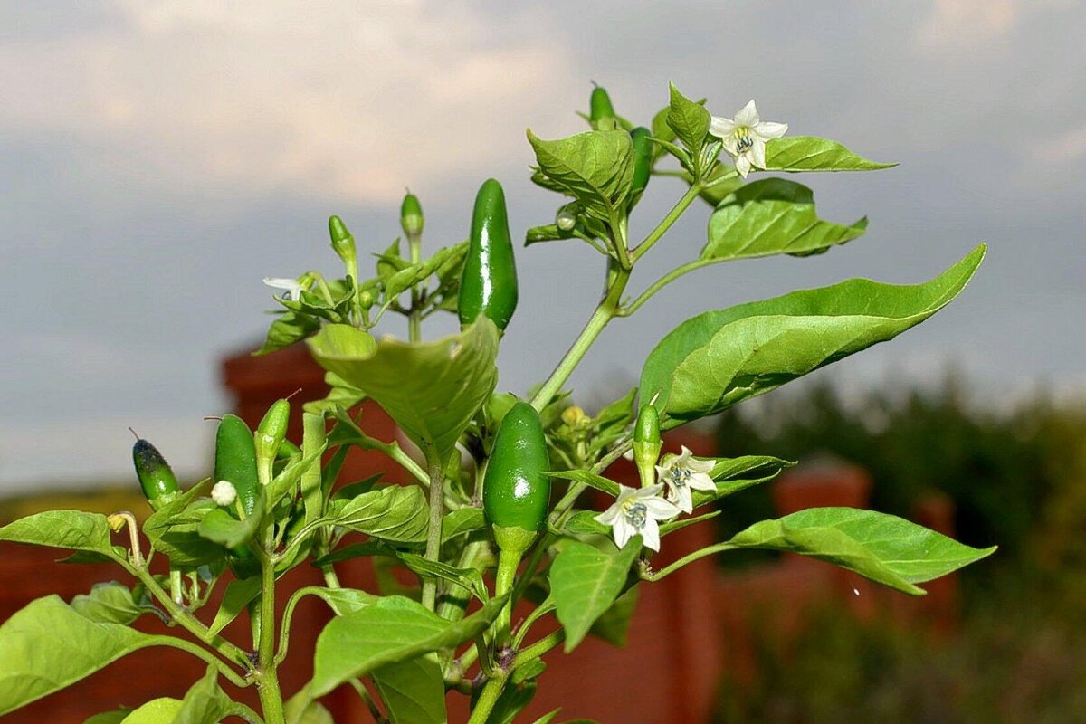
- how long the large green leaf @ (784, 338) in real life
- 4.0 inches
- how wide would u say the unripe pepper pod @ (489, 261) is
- 0.6 inches
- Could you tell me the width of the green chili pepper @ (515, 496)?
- 0.7 inches
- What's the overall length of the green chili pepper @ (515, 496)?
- 2.5 inches
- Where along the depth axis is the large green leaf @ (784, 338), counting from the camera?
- 16.9 inches
